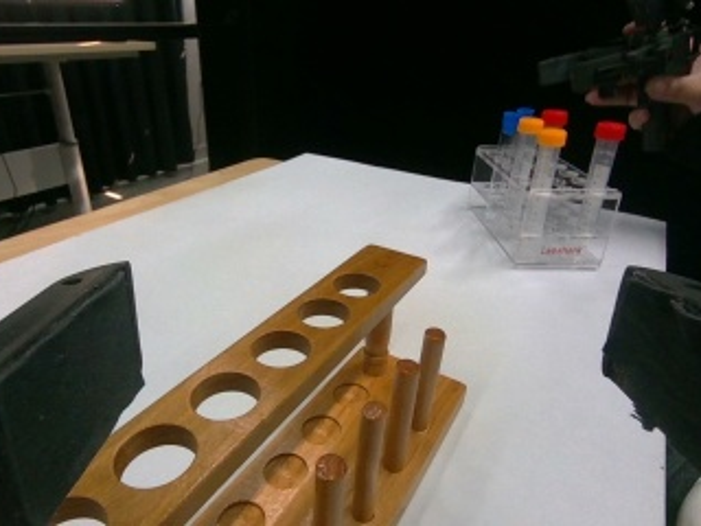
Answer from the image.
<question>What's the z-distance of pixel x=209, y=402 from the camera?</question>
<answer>10.7 in</answer>
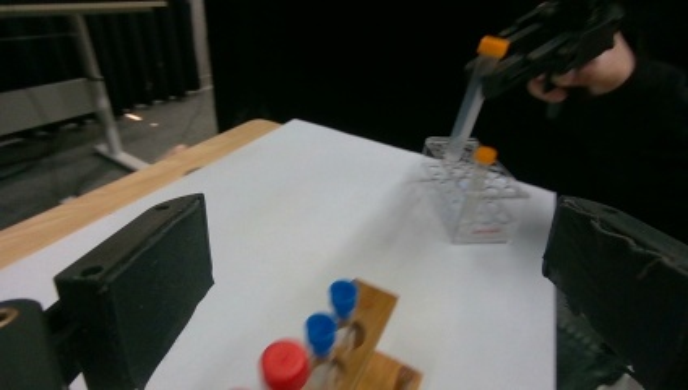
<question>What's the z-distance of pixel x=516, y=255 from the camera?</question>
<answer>17.0 in</answer>
